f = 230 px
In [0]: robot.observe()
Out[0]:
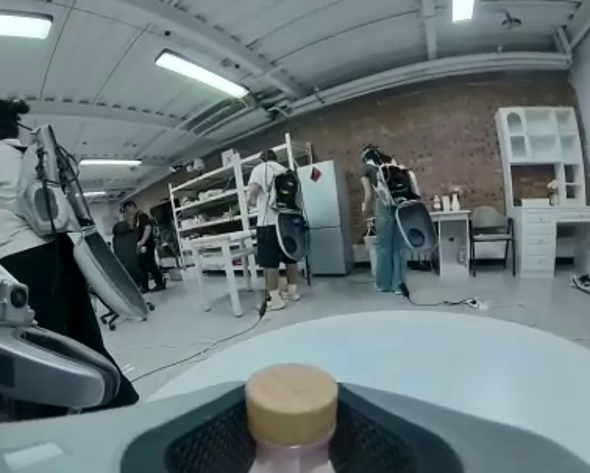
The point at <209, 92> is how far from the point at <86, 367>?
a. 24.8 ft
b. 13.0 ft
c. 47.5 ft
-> b.
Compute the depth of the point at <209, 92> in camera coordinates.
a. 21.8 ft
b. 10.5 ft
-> b.
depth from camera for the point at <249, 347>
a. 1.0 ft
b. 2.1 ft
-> a.
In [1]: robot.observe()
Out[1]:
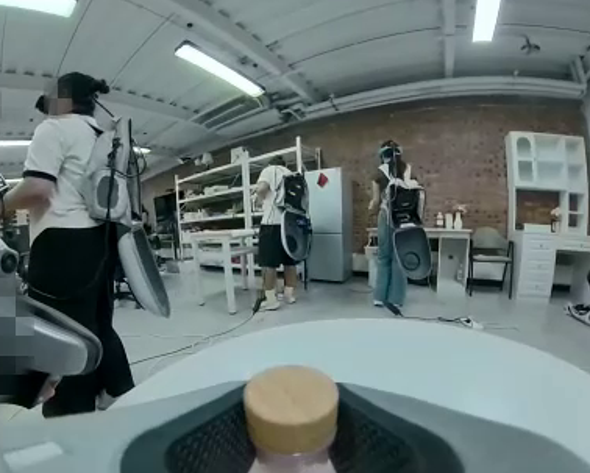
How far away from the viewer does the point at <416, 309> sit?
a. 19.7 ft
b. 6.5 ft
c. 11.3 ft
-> b.
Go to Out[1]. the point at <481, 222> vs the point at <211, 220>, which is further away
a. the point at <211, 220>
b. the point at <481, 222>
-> a.
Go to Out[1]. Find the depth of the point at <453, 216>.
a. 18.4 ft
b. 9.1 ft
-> b.
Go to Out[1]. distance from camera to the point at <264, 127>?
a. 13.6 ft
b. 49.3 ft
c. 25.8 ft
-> a.
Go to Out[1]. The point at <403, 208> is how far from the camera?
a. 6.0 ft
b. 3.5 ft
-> a.
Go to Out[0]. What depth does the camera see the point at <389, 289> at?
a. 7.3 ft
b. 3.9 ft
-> a.
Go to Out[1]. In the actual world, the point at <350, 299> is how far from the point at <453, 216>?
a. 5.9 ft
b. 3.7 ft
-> a.
